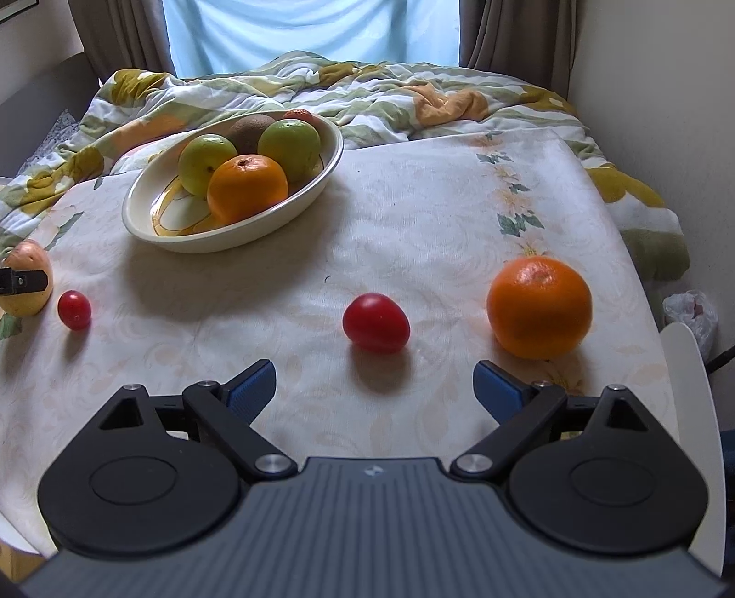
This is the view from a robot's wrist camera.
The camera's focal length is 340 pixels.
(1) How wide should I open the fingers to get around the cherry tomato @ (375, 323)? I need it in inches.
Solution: 1.4 inches wide.
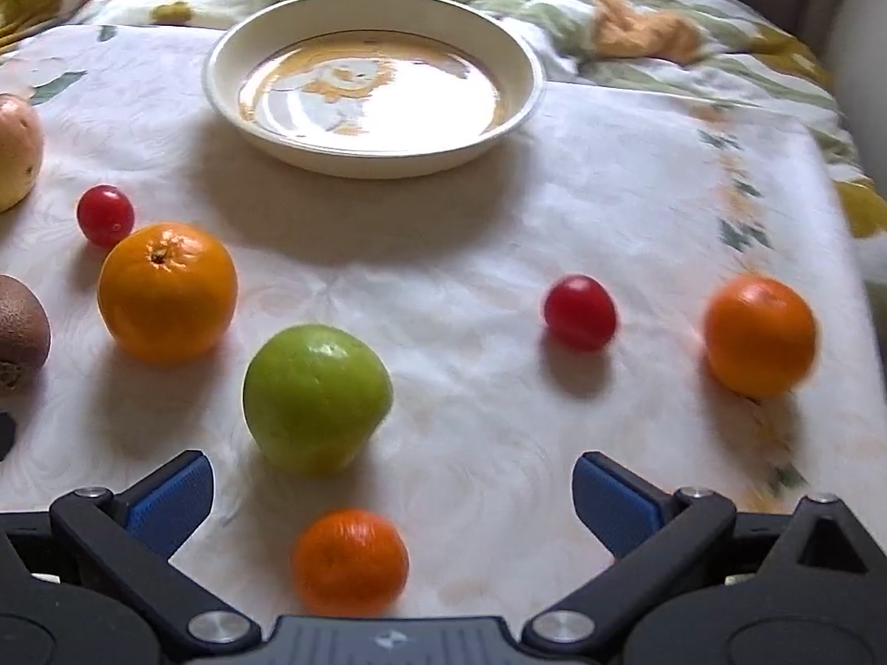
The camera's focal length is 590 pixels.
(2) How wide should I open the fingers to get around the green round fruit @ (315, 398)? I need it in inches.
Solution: 1.8 inches wide.
